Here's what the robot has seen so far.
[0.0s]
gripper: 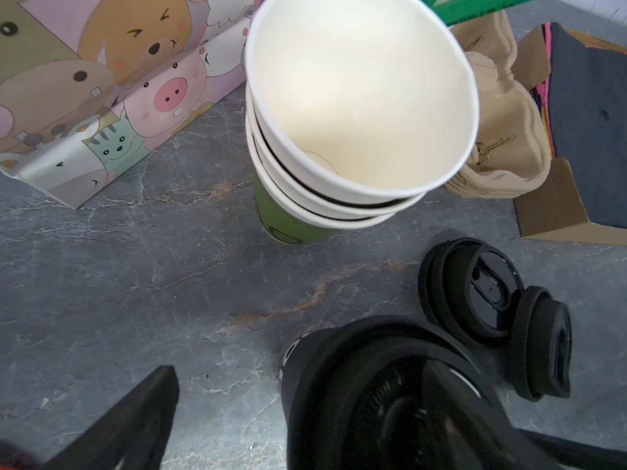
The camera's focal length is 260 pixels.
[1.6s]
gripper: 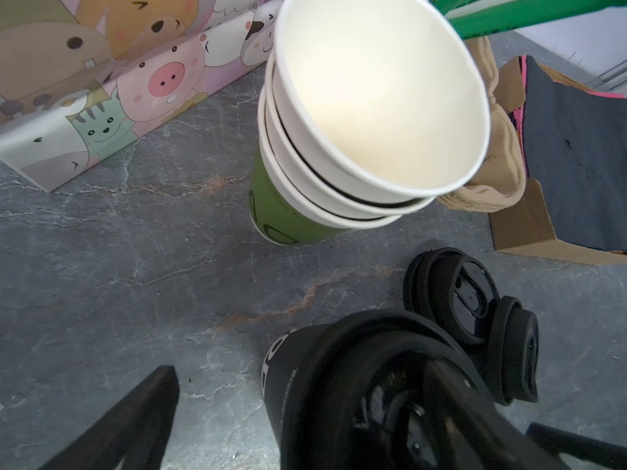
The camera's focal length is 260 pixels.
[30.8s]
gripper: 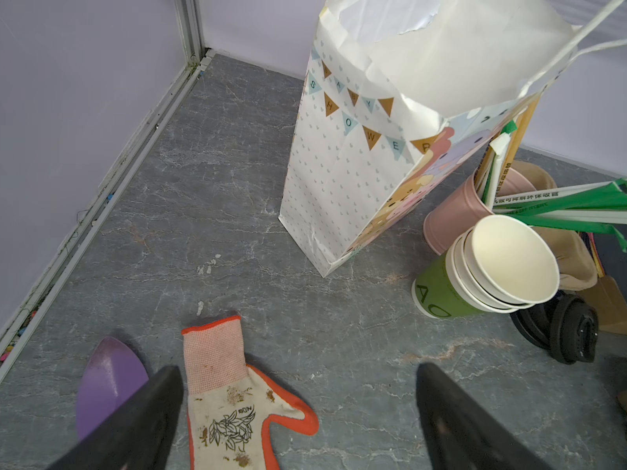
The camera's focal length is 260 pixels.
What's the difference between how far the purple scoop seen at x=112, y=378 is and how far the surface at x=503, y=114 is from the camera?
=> Around 9.3 cm deeper.
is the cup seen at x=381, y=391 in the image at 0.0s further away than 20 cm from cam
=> no
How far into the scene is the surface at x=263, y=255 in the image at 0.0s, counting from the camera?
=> 21.4 cm, roughly.
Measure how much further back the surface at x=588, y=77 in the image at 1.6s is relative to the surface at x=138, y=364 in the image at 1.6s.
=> 38.3 cm more distance.
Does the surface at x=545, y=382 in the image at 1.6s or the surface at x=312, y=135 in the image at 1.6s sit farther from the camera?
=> The surface at x=545, y=382 in the image at 1.6s sits farther back.
